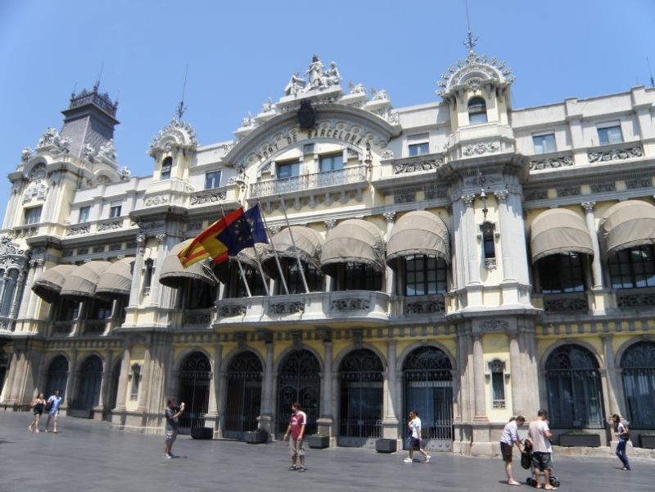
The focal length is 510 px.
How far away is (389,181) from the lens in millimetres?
24812

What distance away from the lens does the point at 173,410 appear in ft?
55.1

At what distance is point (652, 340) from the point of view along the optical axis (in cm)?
1966

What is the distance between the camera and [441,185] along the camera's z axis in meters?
24.2

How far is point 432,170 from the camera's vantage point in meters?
24.5

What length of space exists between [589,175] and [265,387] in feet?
57.3

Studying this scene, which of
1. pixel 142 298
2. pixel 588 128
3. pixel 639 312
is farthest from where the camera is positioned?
pixel 142 298

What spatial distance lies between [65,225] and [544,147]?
99.8ft

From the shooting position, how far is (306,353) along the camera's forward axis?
24688 mm

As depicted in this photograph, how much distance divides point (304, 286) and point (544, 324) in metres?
10.3

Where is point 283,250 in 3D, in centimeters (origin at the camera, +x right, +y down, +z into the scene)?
(-204, 21, 2388)

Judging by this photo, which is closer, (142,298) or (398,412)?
(398,412)

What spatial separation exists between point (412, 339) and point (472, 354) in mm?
2887

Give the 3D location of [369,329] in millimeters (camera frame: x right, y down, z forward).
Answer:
(1920, 3784, 23375)

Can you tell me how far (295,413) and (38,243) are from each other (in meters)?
26.9

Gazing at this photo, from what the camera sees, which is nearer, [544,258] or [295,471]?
[295,471]

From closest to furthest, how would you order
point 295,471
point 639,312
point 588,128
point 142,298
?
point 295,471 < point 639,312 < point 588,128 < point 142,298

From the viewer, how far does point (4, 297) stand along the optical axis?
110 feet

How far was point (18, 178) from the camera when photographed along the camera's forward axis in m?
37.9

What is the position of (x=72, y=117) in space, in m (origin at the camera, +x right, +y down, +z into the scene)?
(-21.08, -10.59, 42.44)

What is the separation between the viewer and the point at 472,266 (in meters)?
21.6

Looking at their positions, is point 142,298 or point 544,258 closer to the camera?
point 544,258

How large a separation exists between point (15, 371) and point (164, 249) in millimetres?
13376
